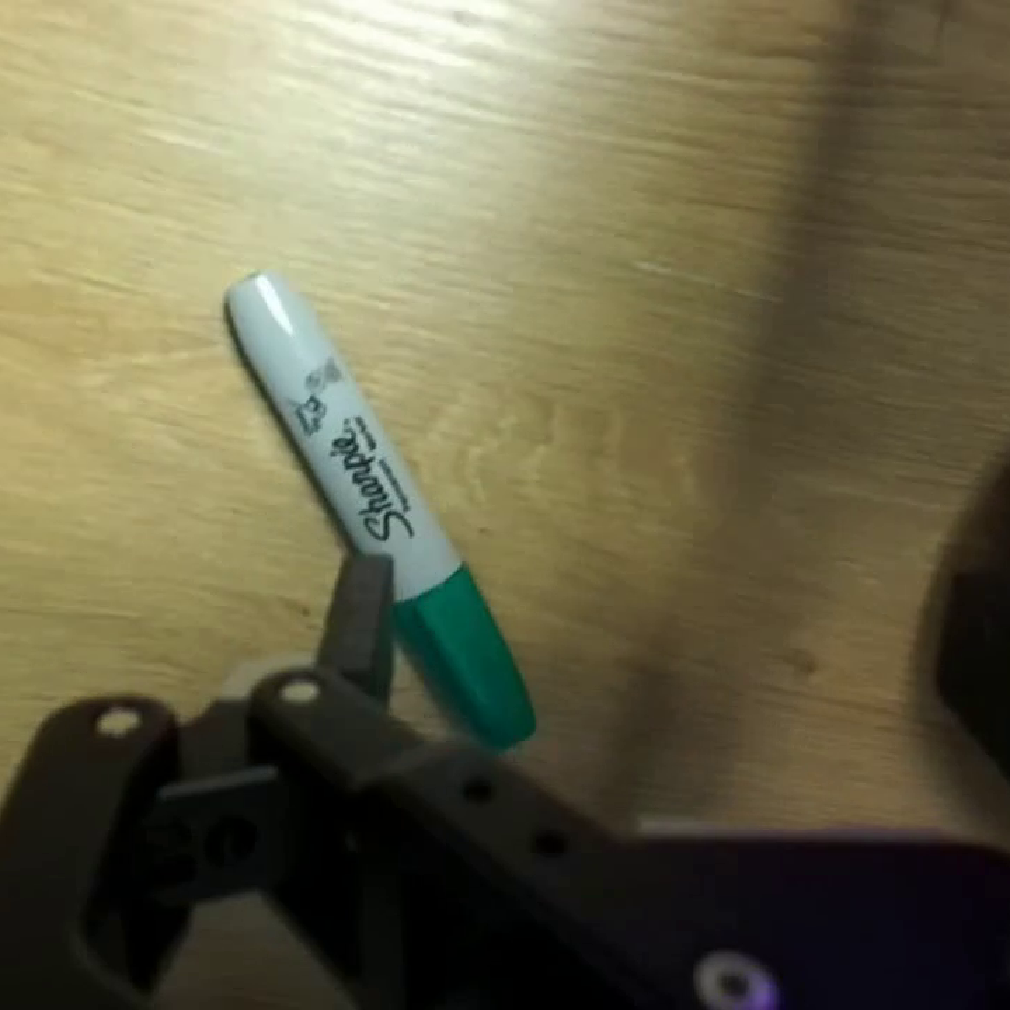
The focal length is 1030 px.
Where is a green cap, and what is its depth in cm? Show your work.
Position in the image: (455, 643)
Endpoints: (430, 685), (506, 645)
Span in the image = √((506 - 430)² + (685 - 645)²) = 86 px
Real span ≈ 2.3 cm
Distance = focal length × real span / span in the image = 1030 × 2.3 / 86 = 27.5 cm
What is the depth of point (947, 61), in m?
0.269
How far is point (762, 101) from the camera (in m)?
0.265
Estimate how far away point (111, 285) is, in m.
0.253
